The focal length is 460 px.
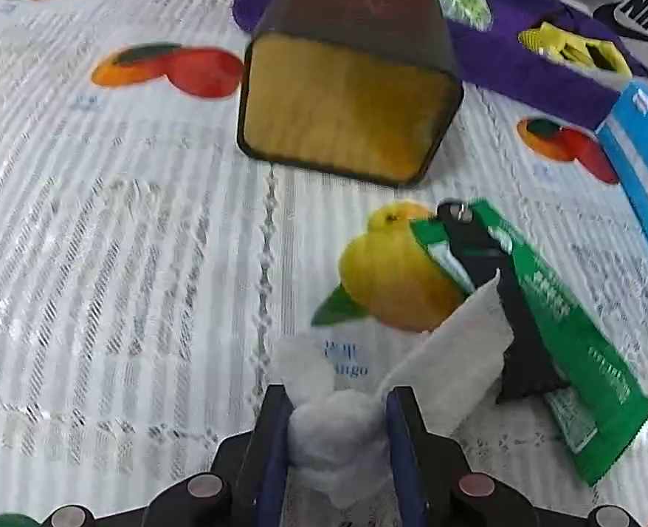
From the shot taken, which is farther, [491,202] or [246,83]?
[491,202]

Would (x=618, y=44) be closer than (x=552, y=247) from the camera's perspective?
No

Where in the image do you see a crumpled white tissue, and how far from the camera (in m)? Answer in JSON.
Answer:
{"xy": [335, 433], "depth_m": 0.104}

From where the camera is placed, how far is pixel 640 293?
19.6 cm

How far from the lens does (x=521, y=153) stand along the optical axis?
0.238 metres

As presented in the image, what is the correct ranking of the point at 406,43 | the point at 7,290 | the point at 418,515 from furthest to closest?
the point at 406,43
the point at 7,290
the point at 418,515

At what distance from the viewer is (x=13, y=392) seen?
0.113 m

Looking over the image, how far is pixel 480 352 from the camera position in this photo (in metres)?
0.128

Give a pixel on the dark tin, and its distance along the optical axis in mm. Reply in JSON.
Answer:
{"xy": [350, 67], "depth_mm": 150}

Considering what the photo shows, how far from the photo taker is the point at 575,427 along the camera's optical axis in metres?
0.136

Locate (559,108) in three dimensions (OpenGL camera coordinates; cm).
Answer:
(16.1, 10.9, -27.1)

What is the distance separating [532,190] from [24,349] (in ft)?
0.781

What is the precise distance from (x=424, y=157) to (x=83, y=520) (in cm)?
17.0

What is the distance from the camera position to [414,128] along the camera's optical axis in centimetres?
16.9

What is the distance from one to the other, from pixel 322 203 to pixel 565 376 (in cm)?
11.7

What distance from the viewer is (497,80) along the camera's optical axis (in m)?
0.263

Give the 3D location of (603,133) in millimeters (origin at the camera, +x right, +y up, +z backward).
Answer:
(196, 95, -268)

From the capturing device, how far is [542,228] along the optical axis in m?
0.204

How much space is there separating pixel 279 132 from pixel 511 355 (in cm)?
12.3
